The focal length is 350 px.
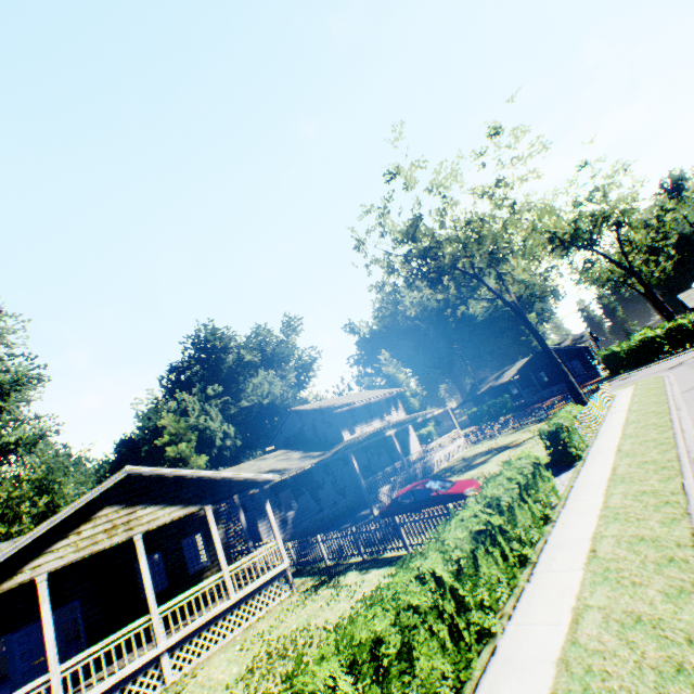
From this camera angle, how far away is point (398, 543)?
43.8ft

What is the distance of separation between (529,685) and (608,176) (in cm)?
5310

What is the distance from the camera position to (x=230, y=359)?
5062cm

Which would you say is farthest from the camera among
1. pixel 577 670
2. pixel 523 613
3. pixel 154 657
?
pixel 154 657

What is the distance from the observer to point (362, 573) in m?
13.0

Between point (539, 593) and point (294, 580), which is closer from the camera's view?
point (539, 593)

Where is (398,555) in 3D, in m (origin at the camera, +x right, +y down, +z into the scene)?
(1.95, 7.90, 13.13)

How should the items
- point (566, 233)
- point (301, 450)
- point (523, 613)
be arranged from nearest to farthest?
point (523, 613) < point (301, 450) < point (566, 233)

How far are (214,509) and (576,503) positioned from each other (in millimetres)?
16634

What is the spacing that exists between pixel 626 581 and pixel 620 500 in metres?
3.98

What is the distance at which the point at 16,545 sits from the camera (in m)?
9.62

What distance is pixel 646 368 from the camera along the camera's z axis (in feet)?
115

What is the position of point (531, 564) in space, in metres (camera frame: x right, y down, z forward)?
(4.43, 5.21, 8.32)

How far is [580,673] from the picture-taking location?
496cm

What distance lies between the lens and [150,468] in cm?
1252

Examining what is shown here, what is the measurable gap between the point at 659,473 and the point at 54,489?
268 ft

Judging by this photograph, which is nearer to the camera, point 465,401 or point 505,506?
point 505,506

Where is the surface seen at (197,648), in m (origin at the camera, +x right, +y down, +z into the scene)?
(-4.97, 10.06, 11.56)

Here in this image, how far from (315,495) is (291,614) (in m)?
14.1

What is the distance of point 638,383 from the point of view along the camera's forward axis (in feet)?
89.9

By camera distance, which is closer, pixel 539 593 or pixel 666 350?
pixel 539 593

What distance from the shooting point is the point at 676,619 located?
5.15m

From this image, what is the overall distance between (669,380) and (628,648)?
26243 millimetres
